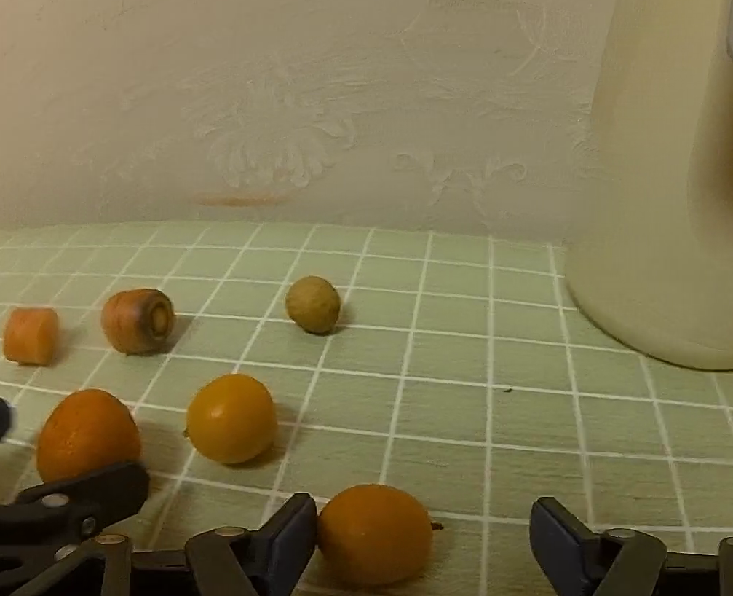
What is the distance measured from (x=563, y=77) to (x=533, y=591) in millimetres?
292

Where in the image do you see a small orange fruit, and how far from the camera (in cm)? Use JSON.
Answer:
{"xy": [375, 535], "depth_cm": 13.3}

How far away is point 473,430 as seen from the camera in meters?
0.208

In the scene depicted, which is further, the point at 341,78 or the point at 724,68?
the point at 341,78

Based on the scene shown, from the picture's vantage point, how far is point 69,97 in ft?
1.218

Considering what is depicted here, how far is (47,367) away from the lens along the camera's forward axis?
253 millimetres

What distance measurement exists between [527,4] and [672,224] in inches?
6.82

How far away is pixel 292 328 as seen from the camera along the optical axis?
27.1cm

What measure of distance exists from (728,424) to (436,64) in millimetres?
265

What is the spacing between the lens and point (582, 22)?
286 mm

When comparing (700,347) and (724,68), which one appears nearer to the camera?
(724,68)

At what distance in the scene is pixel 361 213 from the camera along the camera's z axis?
1.268 ft

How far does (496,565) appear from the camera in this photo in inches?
6.17

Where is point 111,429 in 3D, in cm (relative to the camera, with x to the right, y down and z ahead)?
(-9.1, 4.3, 17.2)

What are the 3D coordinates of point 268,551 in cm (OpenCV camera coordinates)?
(-2.0, 4.8, 9.7)

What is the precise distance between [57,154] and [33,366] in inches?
9.11

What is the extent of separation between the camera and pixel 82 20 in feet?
1.102

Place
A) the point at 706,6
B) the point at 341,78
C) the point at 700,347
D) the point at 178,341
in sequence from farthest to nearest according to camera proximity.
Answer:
the point at 341,78, the point at 178,341, the point at 700,347, the point at 706,6
